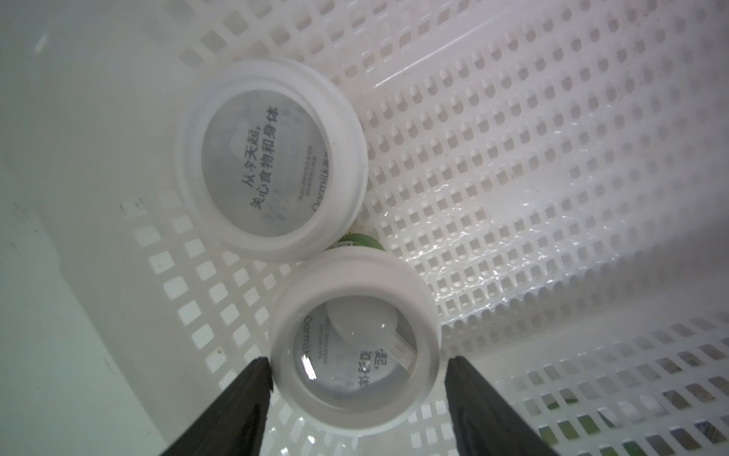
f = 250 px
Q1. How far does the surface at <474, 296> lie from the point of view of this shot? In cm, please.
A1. ~17.2 centimetres

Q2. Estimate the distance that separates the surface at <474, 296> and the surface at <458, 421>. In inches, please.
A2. ~3.9 inches

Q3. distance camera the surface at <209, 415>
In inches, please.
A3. ~2.6 inches

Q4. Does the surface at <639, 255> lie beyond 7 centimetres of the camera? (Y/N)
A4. Y

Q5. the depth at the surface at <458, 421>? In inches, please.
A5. ~3.4 inches

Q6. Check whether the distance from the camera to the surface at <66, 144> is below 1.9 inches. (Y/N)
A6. N

